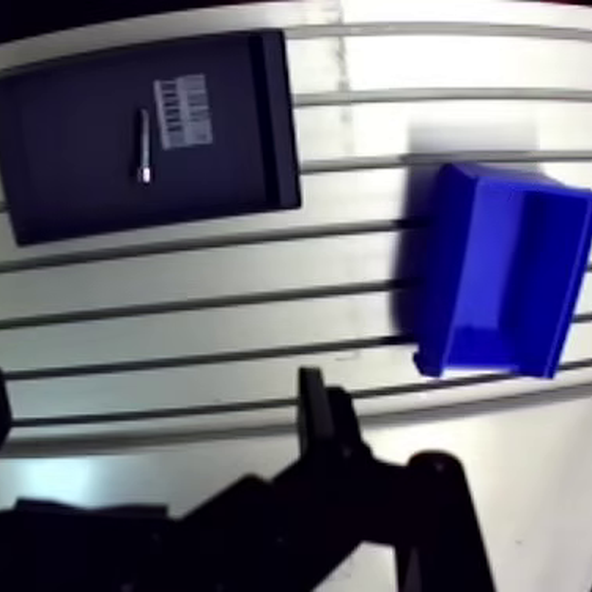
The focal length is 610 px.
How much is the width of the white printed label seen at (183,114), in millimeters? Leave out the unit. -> 35
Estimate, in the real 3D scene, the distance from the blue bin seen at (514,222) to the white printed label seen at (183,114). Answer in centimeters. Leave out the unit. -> 27.0
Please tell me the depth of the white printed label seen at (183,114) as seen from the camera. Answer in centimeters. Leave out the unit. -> 40.5
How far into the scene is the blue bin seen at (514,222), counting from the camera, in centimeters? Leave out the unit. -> 45.1
